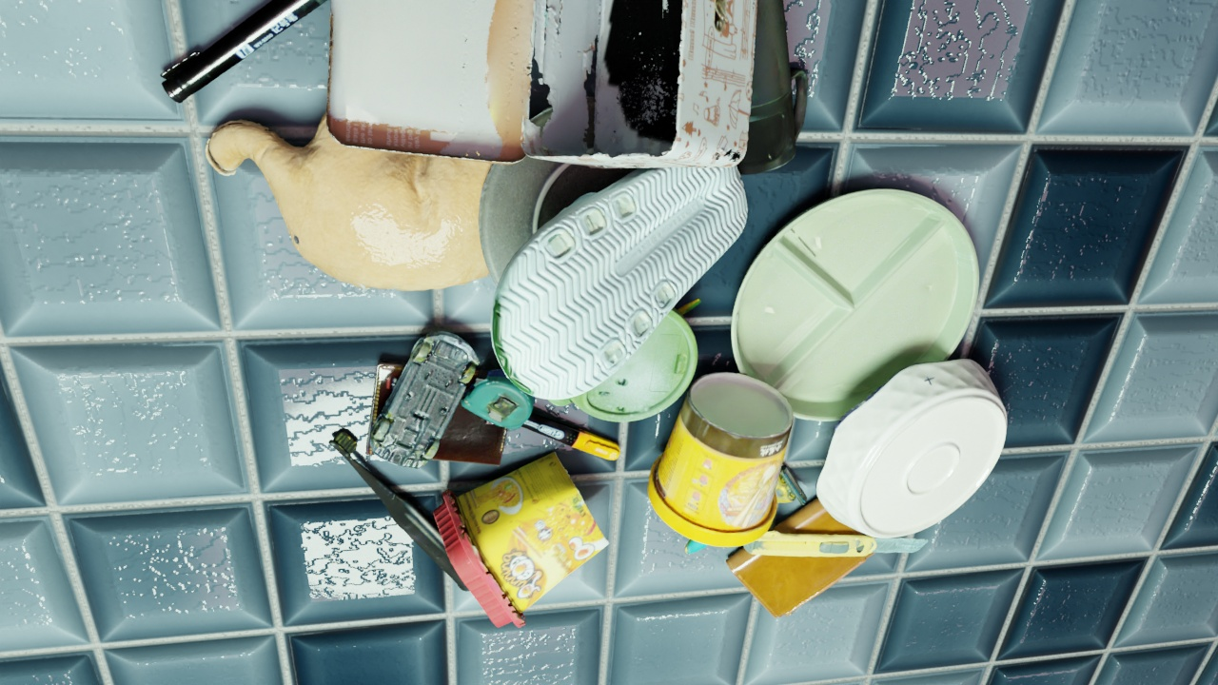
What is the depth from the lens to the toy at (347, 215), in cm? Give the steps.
Edge pixels: (206, 158), (479, 235)
True span across the line of sight ~ 20.6 cm
Span in pixels = sqrt((479 - 206)**2 + (235 - 158)**2) = 284 px
Focal length ~ 870 px
Depth = focal length * true span / span in pixels = 870 * 20.6 / 284 = 63.1 cm
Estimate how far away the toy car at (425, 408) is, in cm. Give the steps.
Edge pixels: (456, 336), (392, 463)
True span across the line of sight ~ 11.9 cm
Span in pixels = sqrt((456 - 392)**2 + (463 - 336)**2) = 142 px
Depth = focal length * true span / span in pixels = 870 * 11.9 / 142 = 72.9 cm
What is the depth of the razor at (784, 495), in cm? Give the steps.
Edge pixels: (687, 553), (792, 468)
True span across the line of sight ~ 13.7 cm
Span in pixels = sqrt((792 - 687)**2 + (553 - 468)**2) = 135 px
Depth = focal length * true span / span in pixels = 870 * 13.7 / 135 = 88.3 cm
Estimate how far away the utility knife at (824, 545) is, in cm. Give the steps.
Edge pixels: (750, 542), (918, 550)
True span across the line of sight ~ 17.2 cm
Span in pixels = sqrt((918 - 750)**2 + (550 - 542)**2) = 168 px
Depth = focal length * true span / span in pixels = 870 * 17.2 / 168 = 89.1 cm
